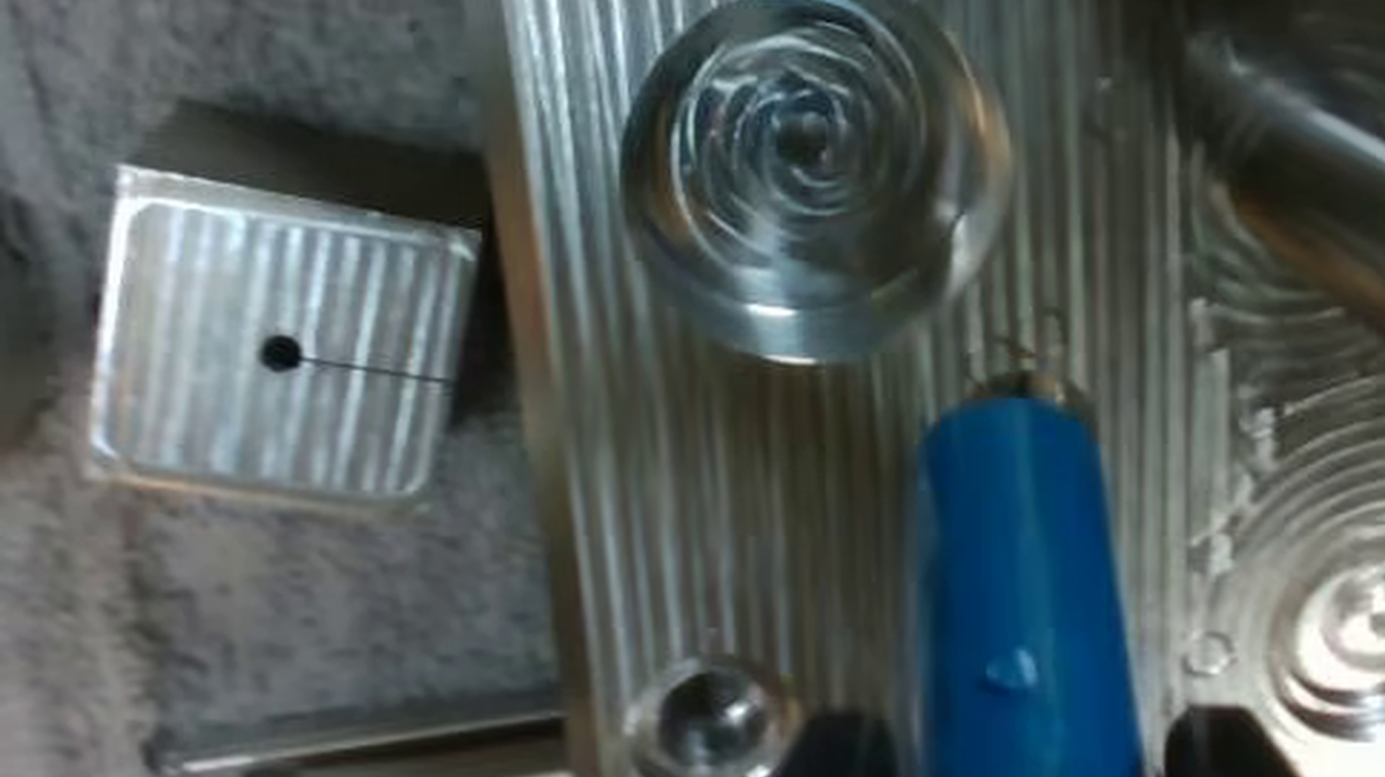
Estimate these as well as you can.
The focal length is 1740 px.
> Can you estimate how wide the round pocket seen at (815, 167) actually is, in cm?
I'd estimate 4.0 centimeters.
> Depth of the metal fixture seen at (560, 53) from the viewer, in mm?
That's 173 millimeters.
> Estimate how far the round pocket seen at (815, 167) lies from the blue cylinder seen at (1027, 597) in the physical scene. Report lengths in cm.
I get 8.0 centimeters.
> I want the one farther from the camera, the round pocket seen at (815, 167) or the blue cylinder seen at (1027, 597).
The more distant is the round pocket.
